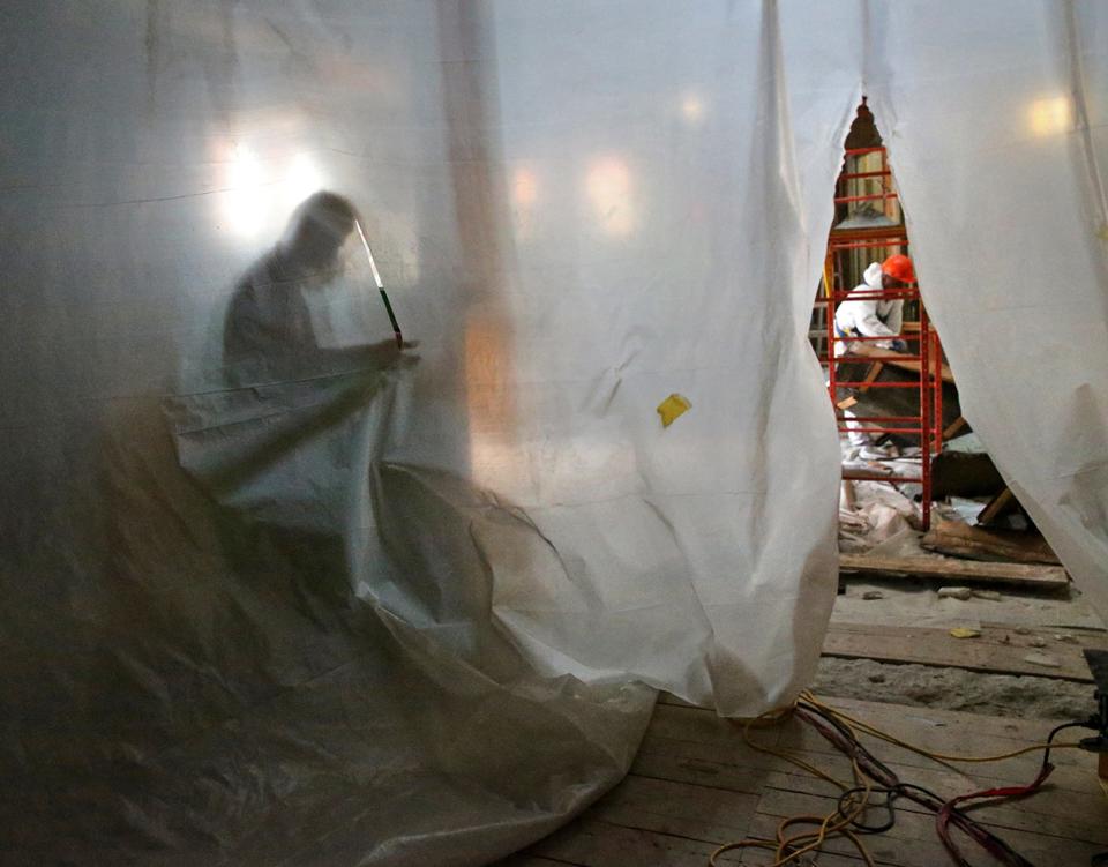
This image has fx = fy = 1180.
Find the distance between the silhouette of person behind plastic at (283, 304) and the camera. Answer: Close to 166.1 inches.
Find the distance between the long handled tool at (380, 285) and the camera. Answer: Close to 172.0 inches.
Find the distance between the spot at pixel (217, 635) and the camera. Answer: Close to 160.5 inches.
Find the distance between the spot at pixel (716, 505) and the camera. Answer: Close to 178.2 inches.
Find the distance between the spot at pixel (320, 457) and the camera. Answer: Close to 169.0 inches.
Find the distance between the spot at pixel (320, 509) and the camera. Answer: Close to 168.2 inches.
